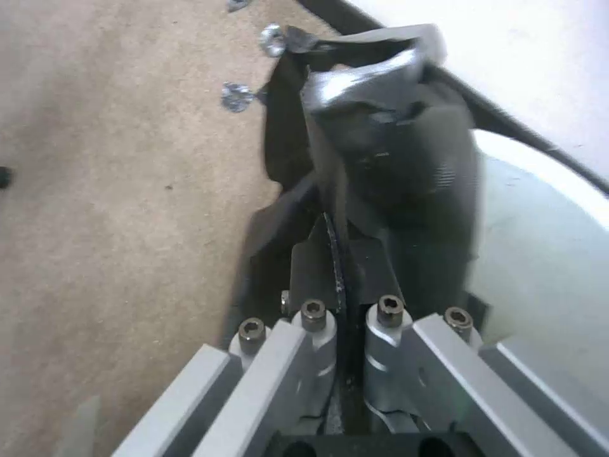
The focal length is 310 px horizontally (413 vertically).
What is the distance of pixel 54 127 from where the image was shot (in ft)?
1.906

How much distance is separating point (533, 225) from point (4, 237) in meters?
0.744

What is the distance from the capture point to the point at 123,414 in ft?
1.392

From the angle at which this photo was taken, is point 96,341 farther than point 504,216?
Yes

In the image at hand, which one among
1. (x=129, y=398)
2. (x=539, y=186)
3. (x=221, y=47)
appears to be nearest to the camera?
(x=539, y=186)

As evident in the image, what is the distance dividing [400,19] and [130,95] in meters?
0.510

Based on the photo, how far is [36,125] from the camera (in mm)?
584

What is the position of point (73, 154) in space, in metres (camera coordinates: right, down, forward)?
(-0.433, -0.103, 0.562)

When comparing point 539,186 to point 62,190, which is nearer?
point 539,186

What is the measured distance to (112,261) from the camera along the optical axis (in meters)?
0.496

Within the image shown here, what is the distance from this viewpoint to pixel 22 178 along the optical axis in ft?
1.812

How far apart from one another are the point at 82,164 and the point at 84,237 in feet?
0.373

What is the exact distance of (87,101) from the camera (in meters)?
0.594

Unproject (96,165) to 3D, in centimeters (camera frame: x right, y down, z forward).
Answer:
(-38.3, -8.6, 55.2)

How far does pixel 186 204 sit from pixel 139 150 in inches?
5.23

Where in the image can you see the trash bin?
(540,254)

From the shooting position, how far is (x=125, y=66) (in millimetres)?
616

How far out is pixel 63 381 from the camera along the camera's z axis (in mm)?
443
